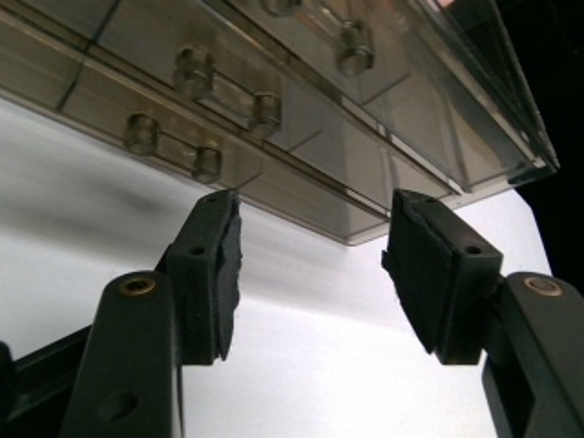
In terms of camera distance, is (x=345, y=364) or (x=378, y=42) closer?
(x=378, y=42)

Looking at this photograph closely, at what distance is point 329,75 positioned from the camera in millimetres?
115

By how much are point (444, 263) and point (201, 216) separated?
53mm

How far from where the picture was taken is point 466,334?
0.271ft

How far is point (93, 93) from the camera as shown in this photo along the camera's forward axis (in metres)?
0.120

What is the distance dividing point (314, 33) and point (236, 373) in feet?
0.380

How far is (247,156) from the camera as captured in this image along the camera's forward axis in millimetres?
147

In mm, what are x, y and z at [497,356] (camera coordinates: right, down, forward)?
(39, 26, 75)

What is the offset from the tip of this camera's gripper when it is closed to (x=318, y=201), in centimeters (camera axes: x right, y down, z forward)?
(0.3, -1.0, 6.7)

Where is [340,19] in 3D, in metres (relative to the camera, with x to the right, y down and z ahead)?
(0.012, -0.049, 0.097)

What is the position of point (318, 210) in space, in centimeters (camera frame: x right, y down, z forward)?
(1.2, -0.4, 18.5)

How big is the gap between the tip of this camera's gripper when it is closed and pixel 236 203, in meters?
0.026

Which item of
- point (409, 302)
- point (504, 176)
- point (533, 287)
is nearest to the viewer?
point (533, 287)

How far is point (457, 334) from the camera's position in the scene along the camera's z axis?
0.271ft

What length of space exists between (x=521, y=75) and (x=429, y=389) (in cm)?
17.4

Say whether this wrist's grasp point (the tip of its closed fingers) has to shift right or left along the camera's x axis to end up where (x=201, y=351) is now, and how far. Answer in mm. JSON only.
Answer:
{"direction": "left", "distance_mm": 28}

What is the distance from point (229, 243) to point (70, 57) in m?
0.071

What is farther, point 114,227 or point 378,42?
point 114,227

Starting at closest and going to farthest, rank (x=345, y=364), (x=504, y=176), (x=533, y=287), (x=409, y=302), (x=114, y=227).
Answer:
(x=533, y=287)
(x=409, y=302)
(x=114, y=227)
(x=504, y=176)
(x=345, y=364)

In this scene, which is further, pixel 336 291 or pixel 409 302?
pixel 336 291

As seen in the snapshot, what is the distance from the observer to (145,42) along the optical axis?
0.342 feet

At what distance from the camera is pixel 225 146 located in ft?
0.465

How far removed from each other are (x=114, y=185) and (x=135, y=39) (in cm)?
5.1

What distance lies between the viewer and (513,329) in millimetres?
67

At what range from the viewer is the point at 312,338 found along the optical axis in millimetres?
178

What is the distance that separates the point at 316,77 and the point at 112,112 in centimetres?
6.6

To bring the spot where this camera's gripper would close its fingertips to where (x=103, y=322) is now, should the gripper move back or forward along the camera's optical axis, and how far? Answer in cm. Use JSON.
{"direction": "back", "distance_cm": 4.9}
